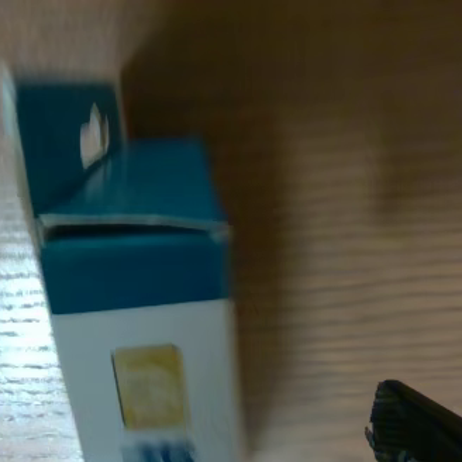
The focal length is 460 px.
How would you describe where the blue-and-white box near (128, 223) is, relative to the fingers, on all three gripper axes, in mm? About 5 mm left, 54 mm up and 28 mm back.
